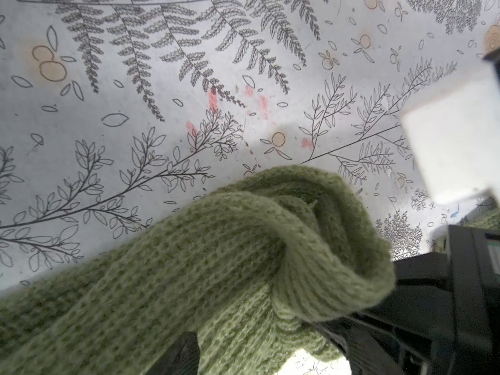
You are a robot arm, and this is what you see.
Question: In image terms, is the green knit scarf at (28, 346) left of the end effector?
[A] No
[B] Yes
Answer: [B] Yes

